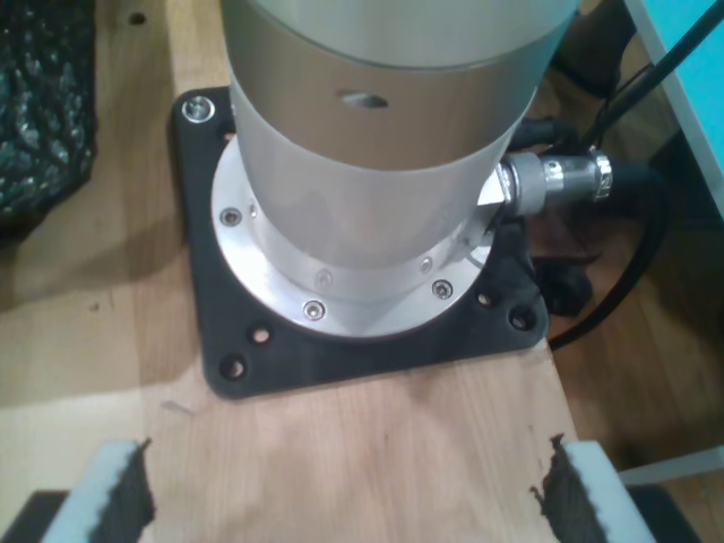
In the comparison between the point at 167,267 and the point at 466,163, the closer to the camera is the point at 466,163.
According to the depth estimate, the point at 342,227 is 0.221 metres from the camera.
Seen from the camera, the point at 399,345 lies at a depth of 0.286 metres.
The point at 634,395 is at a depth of 1.063 metres.
